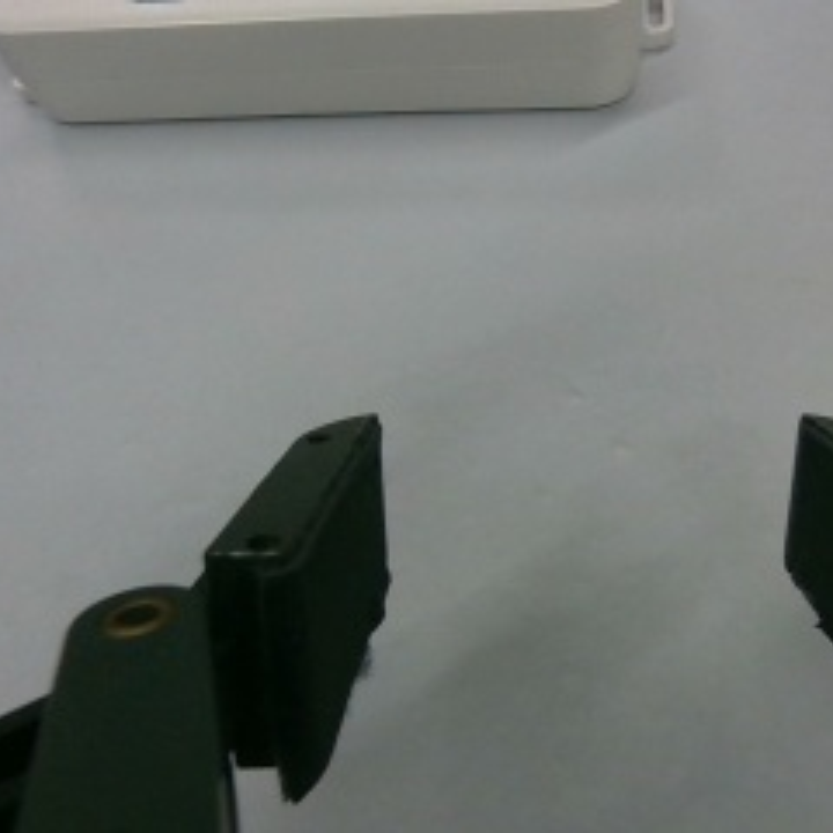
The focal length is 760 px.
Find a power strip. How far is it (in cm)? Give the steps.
Pixel: (112, 60)
Edges: (8, 60), (636, 60)
Apparent size = 636 - 8 = 628 px
Physical size ≈ 15.8 cm
Distance = focal length × physical size / apparent size = 760 × 15.8 / 628 = 19.1 cm
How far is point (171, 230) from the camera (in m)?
0.185
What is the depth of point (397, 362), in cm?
16.0
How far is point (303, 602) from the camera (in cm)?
6.7
